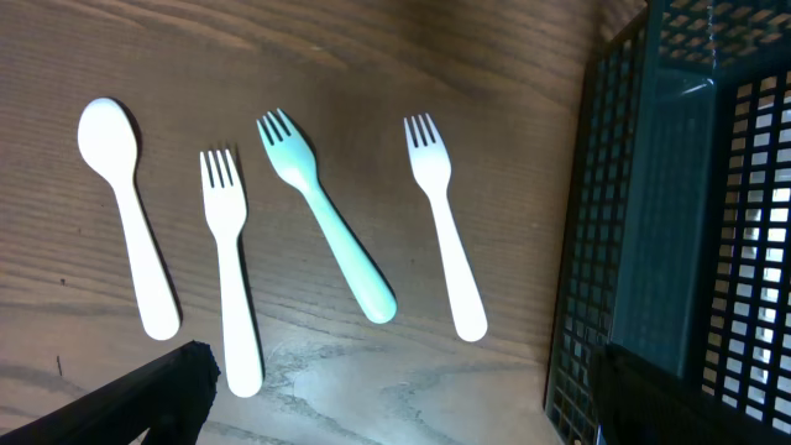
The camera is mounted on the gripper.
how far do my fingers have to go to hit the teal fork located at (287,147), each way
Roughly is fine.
7 cm to the left, then 0 cm up, then 18 cm forward
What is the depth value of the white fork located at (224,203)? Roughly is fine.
approximately 26 cm
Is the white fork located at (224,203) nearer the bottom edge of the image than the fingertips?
no
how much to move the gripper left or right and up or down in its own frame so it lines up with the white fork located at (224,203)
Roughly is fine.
11 cm to the left, then 3 cm down
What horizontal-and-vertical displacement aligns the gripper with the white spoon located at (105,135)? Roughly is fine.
19 cm to the left, then 1 cm up
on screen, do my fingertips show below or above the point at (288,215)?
below
